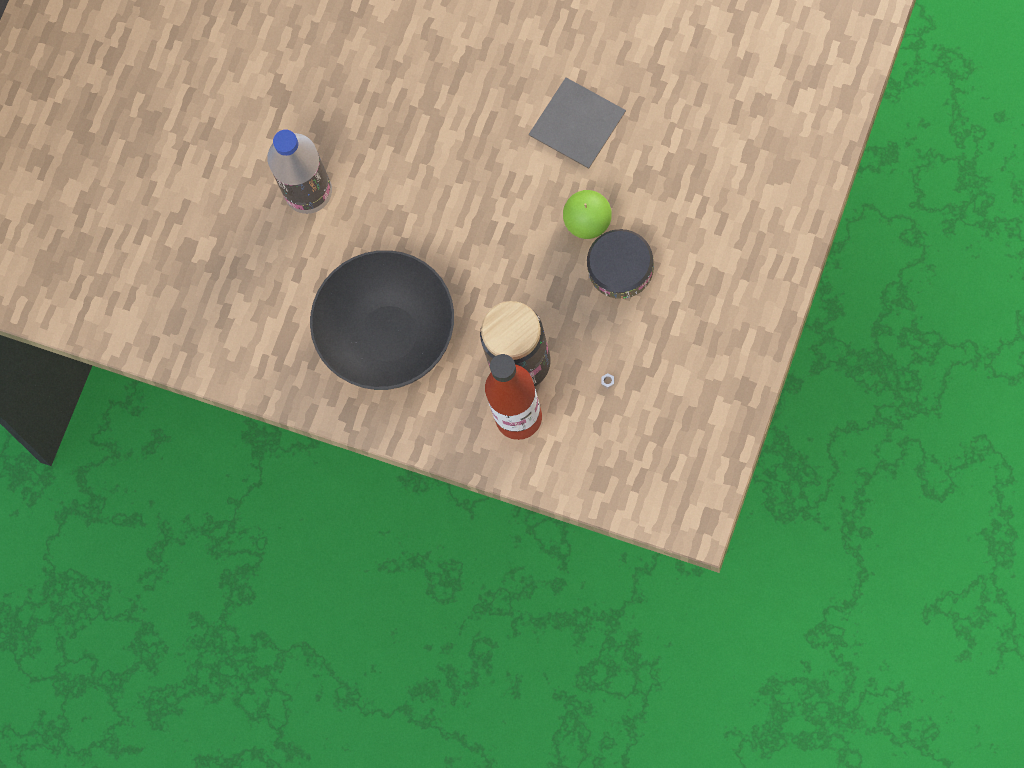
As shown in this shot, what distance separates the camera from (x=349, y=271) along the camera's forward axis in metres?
3.44

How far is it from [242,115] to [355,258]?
28.8 centimetres

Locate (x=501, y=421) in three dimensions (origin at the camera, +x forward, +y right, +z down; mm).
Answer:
(3343, -13, 47)

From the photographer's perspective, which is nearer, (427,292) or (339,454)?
(427,292)

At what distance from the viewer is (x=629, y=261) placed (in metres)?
3.43

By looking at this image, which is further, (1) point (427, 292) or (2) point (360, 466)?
(2) point (360, 466)

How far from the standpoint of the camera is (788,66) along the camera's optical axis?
3.52 m

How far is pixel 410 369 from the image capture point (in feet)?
11.27

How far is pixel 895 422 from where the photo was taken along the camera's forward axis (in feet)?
14.12

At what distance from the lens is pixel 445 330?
3.42 metres

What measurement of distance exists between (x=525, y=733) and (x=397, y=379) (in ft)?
3.22

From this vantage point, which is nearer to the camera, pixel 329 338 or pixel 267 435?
pixel 329 338

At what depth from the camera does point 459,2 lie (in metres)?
3.59

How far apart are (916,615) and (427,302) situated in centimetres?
116.1

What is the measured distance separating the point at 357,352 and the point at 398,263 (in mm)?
126

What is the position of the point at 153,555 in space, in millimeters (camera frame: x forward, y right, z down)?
(4349, -579, 277)

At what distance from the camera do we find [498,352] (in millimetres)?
3293
